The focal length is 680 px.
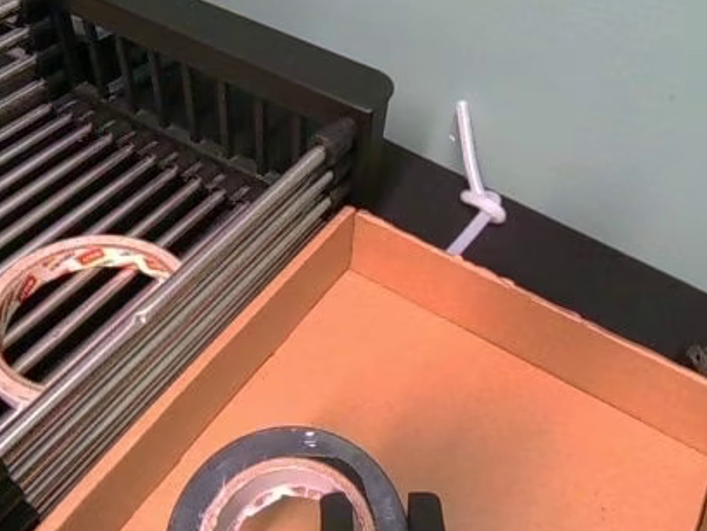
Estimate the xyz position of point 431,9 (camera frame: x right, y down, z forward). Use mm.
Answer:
(41, -135, 368)

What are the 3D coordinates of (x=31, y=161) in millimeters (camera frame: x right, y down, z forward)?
(-173, -56, 370)

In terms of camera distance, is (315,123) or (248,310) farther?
(315,123)

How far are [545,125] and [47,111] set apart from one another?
28.3 cm

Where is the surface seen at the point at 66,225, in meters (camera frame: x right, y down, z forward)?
(-0.142, -0.019, 0.339)

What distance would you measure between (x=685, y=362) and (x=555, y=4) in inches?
7.10

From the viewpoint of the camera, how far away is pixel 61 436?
0.207 m

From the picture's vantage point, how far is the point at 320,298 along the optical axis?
329 millimetres

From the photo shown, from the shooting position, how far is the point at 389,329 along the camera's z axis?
322 millimetres

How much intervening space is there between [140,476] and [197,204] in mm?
163

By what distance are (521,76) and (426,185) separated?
0.079 m

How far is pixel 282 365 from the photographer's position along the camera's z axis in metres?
0.303

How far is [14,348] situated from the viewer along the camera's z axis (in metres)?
0.294

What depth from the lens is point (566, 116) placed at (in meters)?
0.355

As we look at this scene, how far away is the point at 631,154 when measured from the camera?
13.62 inches

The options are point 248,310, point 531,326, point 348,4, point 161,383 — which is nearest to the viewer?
point 161,383

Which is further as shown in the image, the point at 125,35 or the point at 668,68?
the point at 125,35

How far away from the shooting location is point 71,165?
37.1 centimetres

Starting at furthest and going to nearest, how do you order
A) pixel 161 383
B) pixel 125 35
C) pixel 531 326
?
pixel 125 35 > pixel 531 326 > pixel 161 383

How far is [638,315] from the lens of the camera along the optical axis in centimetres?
34.0

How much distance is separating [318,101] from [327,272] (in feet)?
0.255

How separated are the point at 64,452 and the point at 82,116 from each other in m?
0.248

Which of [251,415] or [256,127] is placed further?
[256,127]
